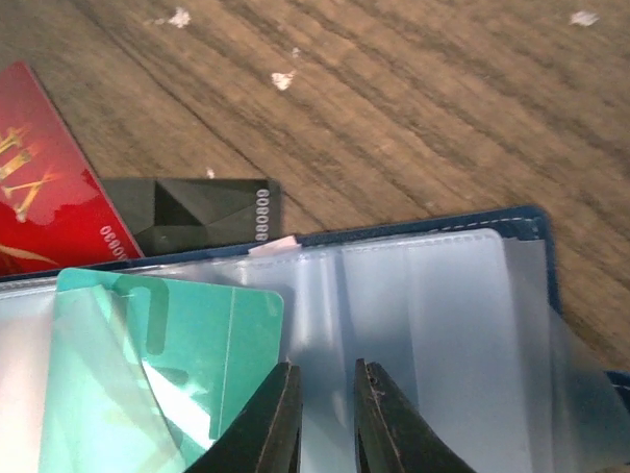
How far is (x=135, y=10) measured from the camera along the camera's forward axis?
0.110 m

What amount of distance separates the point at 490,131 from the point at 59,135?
11.4cm

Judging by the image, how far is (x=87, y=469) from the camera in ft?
0.302

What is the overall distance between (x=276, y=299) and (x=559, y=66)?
0.288ft

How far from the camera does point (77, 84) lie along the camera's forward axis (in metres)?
0.112

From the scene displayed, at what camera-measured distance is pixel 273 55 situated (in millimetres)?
106

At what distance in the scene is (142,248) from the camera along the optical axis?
0.108 meters

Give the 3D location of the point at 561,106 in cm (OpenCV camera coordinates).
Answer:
(6.0, -3.1, 9.7)

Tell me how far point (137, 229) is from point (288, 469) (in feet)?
0.230

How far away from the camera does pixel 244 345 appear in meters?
0.091

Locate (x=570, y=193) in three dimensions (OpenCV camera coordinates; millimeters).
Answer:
(62, -10, 97)

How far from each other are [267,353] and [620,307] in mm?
84

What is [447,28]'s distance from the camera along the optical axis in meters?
0.100

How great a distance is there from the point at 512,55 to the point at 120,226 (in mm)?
109

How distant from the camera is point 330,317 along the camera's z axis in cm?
9.8

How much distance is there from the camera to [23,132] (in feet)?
0.371

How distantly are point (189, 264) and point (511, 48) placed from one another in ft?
0.315

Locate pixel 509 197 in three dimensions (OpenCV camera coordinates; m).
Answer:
(0.048, -0.010, 0.098)
